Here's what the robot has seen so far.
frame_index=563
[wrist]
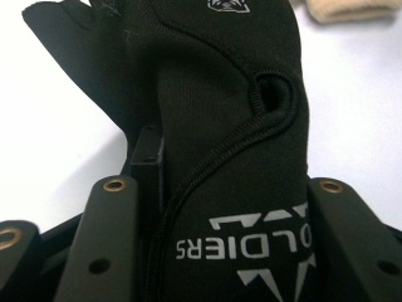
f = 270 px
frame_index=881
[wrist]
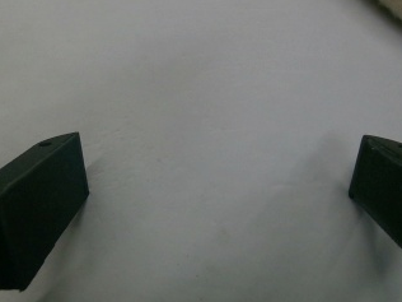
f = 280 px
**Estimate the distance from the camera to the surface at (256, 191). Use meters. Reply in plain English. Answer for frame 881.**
About 0.097 m from the camera.

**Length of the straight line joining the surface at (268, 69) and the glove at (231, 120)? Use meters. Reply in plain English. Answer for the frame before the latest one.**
Approximately 0.019 m.

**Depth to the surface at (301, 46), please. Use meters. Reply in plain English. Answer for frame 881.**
It's 0.127 m away.

